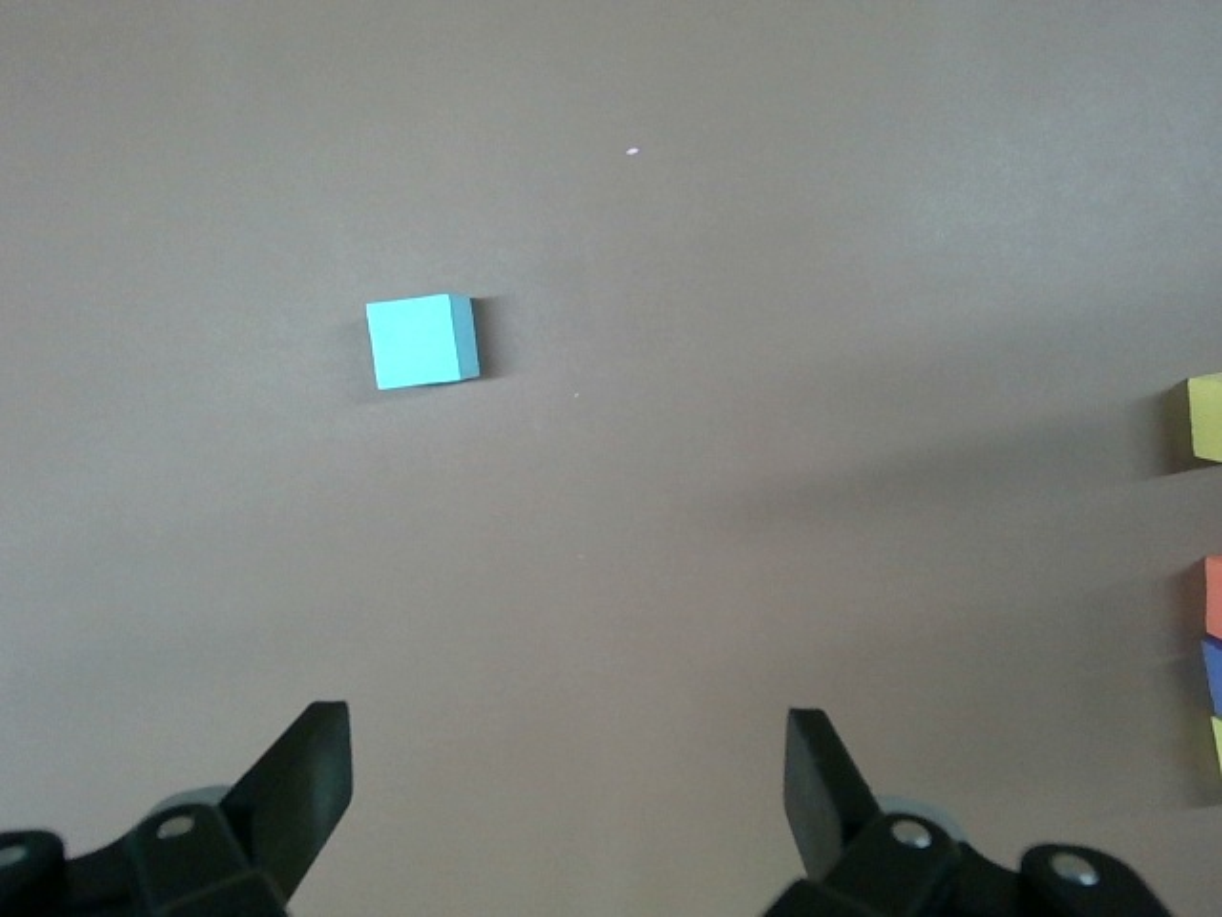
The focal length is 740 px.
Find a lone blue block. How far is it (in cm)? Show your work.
Location: (419, 342)
Opposite edges: (418, 296), (428, 385)
Apparent size = sqrt((428 - 418)**2 + (385 - 296)**2) = 90 px
True size ~ 6.0 cm
Depth = focal length * true size / apparent size = 740 * 6.0 / 90 = 49.3 cm
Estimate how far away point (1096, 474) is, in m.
0.553
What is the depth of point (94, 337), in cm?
57.8
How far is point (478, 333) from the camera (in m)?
0.562
